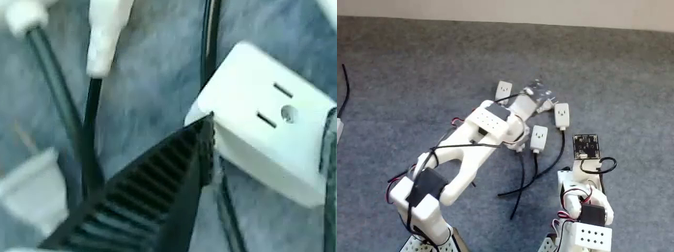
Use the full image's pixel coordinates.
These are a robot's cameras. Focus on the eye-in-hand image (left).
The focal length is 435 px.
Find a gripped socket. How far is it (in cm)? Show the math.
Position in the image: (261, 132)
Edge pixels: (245, 171), (307, 81)
Apparent size = √((307 − 245)² + (171 − 81)²) = 109 px
Physical size ≈ 3.6 cm
Distance = focal length × physical size / apparent size = 435 × 3.6 / 109 = 14.4 cm
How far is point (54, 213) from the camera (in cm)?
16.0
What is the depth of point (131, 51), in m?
0.151
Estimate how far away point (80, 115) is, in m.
0.156
